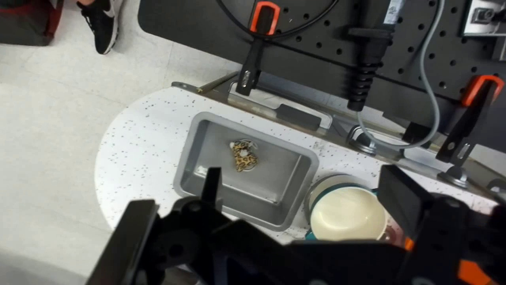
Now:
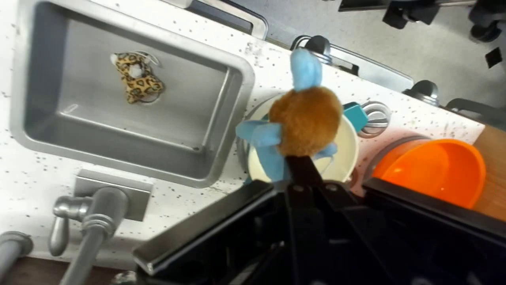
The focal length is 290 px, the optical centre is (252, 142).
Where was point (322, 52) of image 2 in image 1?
[368, 145]
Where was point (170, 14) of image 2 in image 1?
[269, 125]
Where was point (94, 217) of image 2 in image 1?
hidden
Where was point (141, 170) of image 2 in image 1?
[240, 215]
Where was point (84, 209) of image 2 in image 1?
hidden
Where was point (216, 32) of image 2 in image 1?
[296, 135]
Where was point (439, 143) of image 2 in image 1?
hidden
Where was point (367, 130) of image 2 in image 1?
hidden
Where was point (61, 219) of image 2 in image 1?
hidden
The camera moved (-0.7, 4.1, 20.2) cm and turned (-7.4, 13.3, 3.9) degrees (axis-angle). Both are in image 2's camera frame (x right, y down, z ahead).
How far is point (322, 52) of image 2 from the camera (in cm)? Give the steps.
In image 1: (368, 145)
Lens distortion: small
Without the rotation = (368, 145) rotated by (7.4, -13.3, -3.9) degrees = (295, 103)
Shift in y = 103 - 52 = 51 px
Pixels from centre = 103 - 142 = -39 px
Depth = (focal length · move down - pixels from centre · move ahead) / shift = (290 · 4.1 - (-39) · 20.2) / 51 = (1189 - (-787.8)) / 51 = 1976.8 / 51 = 38.8 cm
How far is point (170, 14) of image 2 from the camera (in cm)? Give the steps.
In image 1: (269, 125)
Lens distortion: small
Without the rotation = (269, 125) rotated by (7.4, -13.3, -3.9) degrees = (198, 87)
Shift in y = 87 - 14 = 73 px
Pixels from centre = 87 - 142 = -55 px
Depth = (focal length · move down - pixels from centre · move ahead) / shift = (290 · 4.1 - (-55) · 20.2) / 73 = (1189 - (-1111)) / 73 = 2300 / 73 = 31.5 cm
